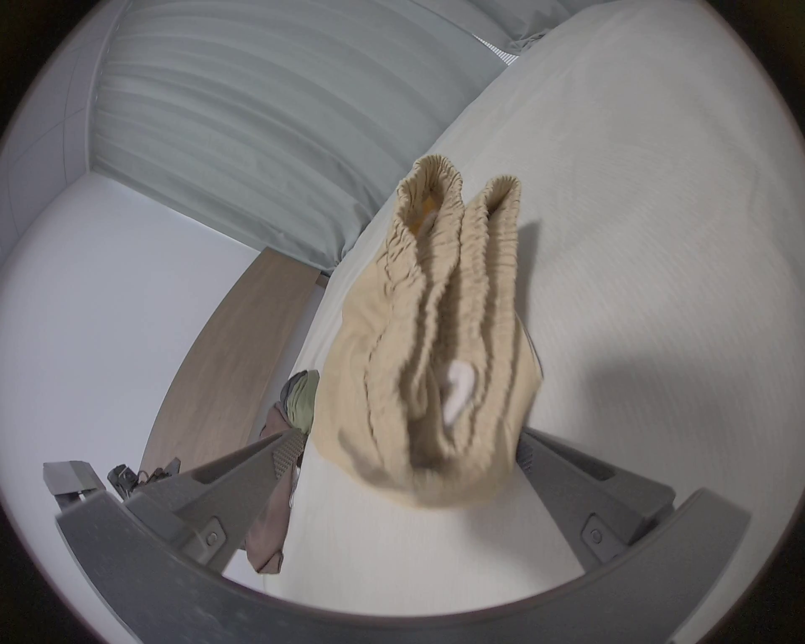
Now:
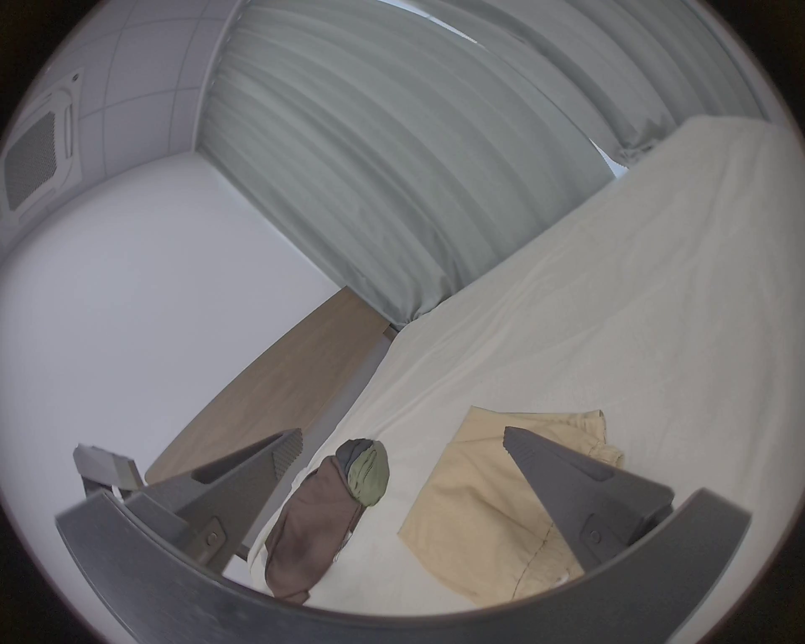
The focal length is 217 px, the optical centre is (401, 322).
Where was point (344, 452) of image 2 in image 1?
[284, 393]
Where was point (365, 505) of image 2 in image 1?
[305, 431]
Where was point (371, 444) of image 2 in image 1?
[304, 374]
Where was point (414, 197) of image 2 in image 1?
[306, 132]
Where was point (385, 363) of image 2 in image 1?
[321, 307]
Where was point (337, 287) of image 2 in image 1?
[257, 251]
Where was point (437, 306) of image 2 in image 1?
[359, 237]
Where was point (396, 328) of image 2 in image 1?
[327, 274]
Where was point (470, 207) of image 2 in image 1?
[364, 126]
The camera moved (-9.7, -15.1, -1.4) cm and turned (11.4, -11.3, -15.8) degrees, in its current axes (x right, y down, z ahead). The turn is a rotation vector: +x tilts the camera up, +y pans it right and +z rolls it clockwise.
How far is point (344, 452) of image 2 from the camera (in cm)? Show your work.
In image 1: (284, 393)
Lens distortion: too large to triangulate
Estimated depth ≈ 52.8 cm
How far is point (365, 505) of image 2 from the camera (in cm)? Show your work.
In image 1: (305, 431)
Lens distortion: too large to triangulate
Estimated depth ≈ 36.5 cm
